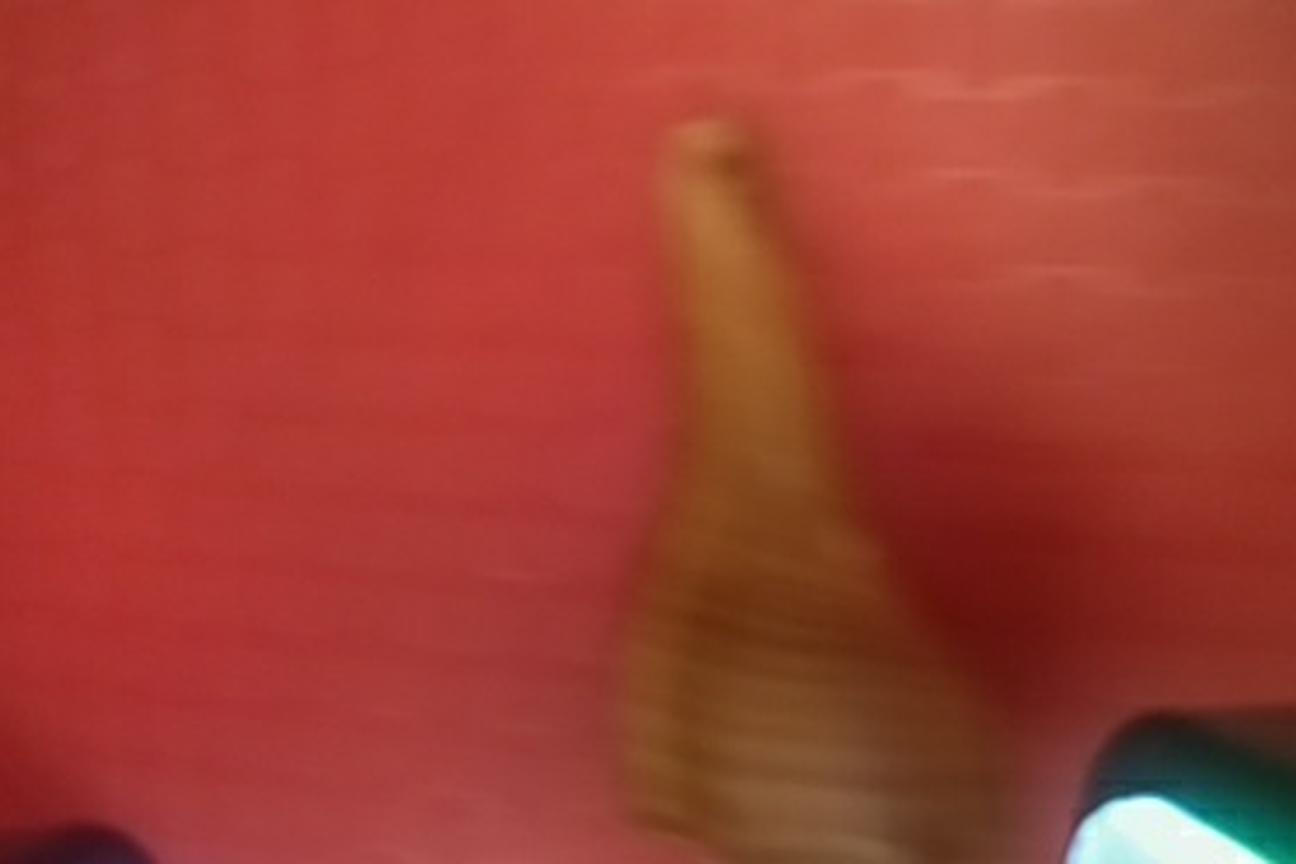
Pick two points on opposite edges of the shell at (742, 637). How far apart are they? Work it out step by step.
True size ~ 2.5 cm
Edges: (617, 693), (895, 571)
Size in pixels = sqrt((895 - 617)**2 + (693 - 571)**2) = 304 px
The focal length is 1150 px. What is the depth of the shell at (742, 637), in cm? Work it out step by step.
Depth = focal length * true size / size in pixels = 1150 * 2.5 / 304 = 9.5 cm
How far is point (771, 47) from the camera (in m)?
0.10
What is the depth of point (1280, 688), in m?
0.11
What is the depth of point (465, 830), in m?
0.12
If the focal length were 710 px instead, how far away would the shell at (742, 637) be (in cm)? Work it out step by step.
Depth = focal length * true size / size in pixels = 710 * 2.5 / 304 = 5.8 cm
